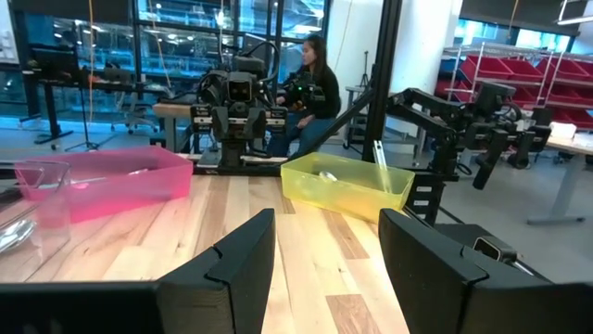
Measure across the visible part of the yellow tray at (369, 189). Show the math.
Physical size ≈ 24.9 cm
Edge pixels: (280, 173), (405, 199)
Size in pixels = √((405 − 280)² + (199 − 173)²) = 128 px
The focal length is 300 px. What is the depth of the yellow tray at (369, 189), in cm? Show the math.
Depth = focal length × physical size ÷ size in pixels = 300 × 24.9 ÷ 128 = 58.4 cm
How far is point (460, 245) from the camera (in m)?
0.075
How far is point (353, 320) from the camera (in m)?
0.326
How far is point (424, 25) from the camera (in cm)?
353.0
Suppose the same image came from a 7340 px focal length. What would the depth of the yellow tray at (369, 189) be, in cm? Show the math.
Depth = focal length × physical size ÷ size in pixels = 7340 × 24.9 ÷ 128 = 1427.9 cm
